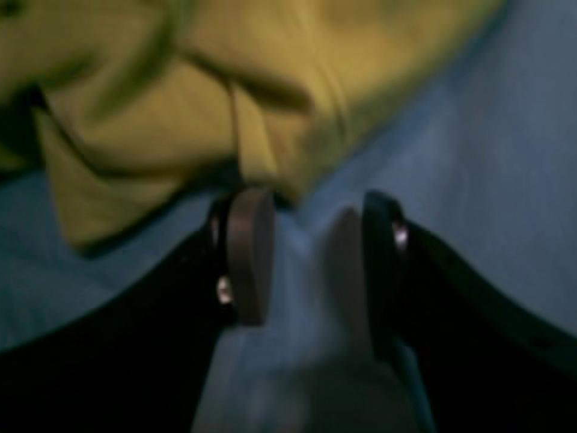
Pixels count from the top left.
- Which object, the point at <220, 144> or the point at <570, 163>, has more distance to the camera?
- The point at <220, 144>.
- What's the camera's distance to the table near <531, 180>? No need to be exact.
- 9 centimetres.
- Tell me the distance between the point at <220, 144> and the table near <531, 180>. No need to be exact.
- 11 centimetres.
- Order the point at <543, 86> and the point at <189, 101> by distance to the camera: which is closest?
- The point at <543, 86>.
